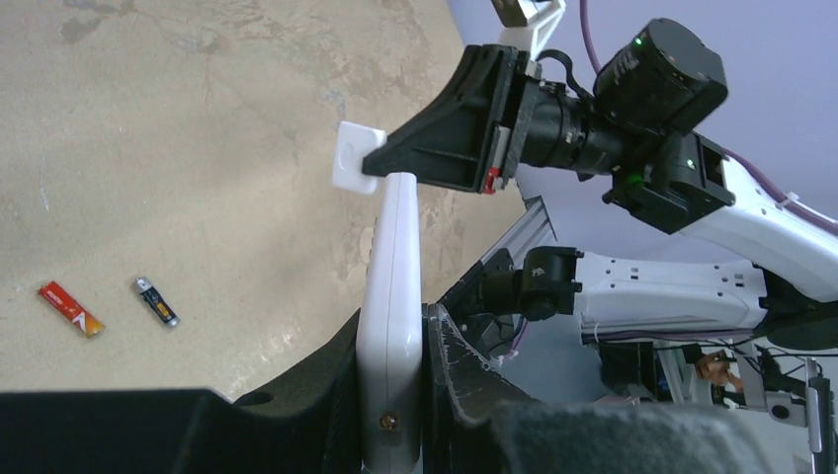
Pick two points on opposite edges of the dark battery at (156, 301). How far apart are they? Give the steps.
Real size ≈ 4.3 cm
Edges: (137, 278), (175, 325)
Size in pixels = √((175 - 137)² + (325 - 278)²) = 60 px
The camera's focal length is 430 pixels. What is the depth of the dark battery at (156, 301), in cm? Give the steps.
Distance = focal length · real size / size in pixels = 430 · 4.3 / 60 = 30.8 cm
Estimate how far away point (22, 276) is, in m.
0.263
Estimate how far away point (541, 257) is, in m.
0.541
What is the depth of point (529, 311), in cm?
53.7
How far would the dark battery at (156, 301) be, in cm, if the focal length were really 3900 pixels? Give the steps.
Distance = focal length · real size / size in pixels = 3900 · 4.3 / 60 = 279.5 cm
